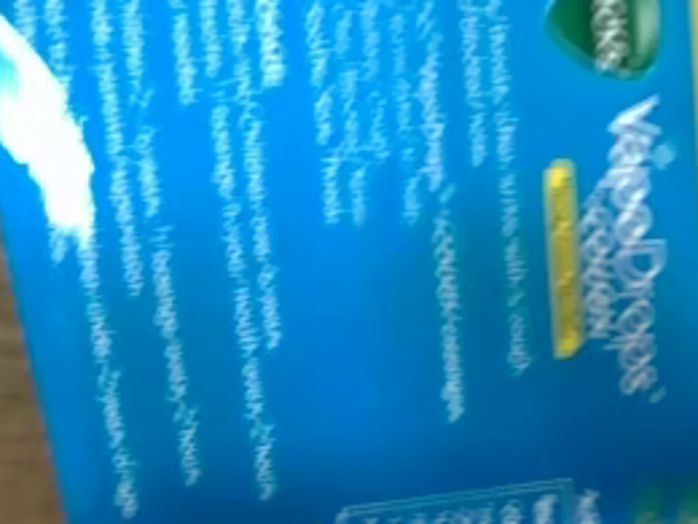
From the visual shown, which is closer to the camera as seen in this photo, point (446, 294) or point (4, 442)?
point (446, 294)

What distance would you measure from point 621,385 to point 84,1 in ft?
0.206

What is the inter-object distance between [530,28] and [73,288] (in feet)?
0.161

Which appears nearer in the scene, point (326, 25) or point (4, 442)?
point (326, 25)

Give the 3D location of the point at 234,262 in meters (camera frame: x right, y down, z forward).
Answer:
(-0.010, 0.000, 0.086)

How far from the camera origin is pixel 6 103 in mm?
84

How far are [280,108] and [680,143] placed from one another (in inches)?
1.54

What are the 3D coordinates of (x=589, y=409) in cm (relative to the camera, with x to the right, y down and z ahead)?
(2.5, 1.6, 8.9)

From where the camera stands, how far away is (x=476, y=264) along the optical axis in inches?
3.38

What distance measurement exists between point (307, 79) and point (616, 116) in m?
0.030

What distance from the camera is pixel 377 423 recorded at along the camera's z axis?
0.293 ft

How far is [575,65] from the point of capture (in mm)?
82

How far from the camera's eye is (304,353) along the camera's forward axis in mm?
88

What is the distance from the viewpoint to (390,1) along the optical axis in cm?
8.2

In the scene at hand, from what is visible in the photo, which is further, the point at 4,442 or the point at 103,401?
the point at 4,442

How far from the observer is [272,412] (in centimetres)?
8.9

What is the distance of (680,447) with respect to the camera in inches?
3.53

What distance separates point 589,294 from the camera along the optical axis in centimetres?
8.6

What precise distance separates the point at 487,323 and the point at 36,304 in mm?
42

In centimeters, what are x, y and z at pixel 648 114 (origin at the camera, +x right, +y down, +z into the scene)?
(3.0, -1.5, 8.3)

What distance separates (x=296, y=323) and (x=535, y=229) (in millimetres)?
25
